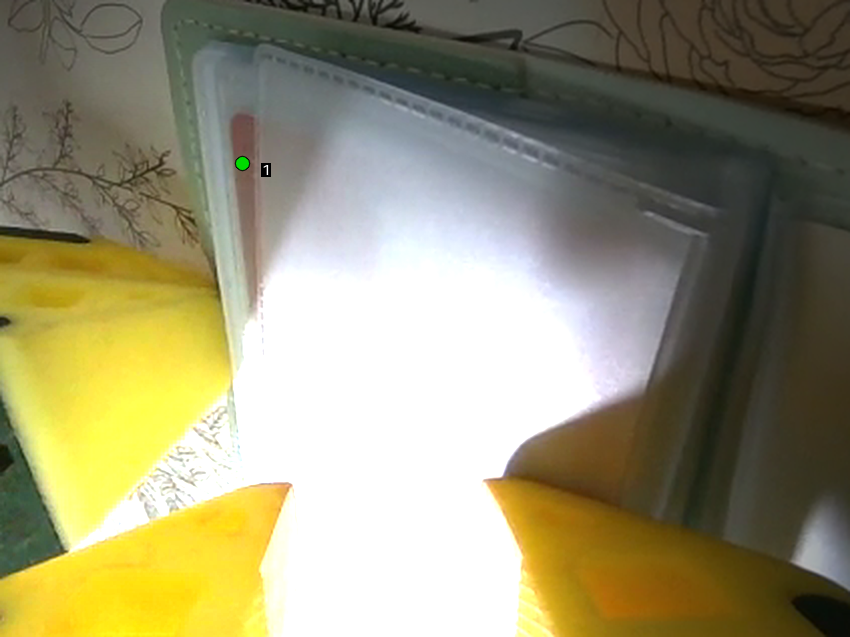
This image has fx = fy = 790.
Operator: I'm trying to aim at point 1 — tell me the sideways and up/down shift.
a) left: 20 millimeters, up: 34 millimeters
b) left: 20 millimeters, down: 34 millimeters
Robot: a)
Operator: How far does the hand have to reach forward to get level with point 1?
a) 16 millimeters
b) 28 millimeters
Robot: b)
